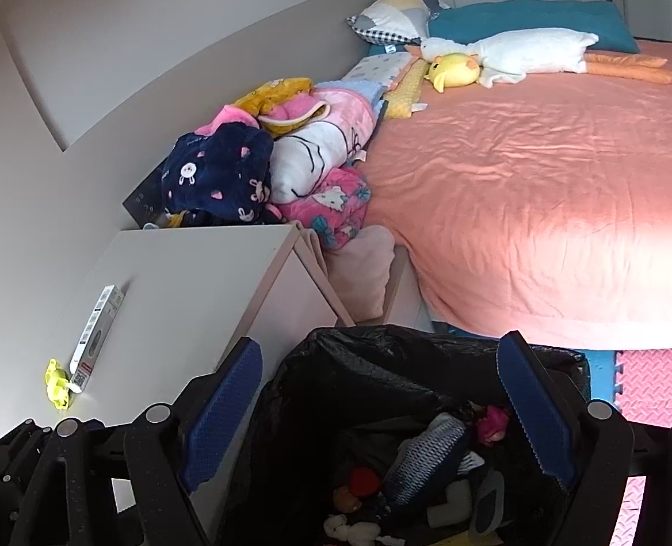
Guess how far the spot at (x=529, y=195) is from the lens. 68.6 centimeters
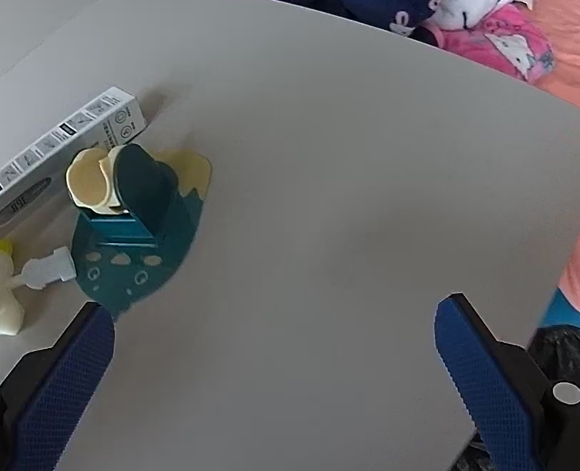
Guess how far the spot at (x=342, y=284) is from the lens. 19.2 centimeters
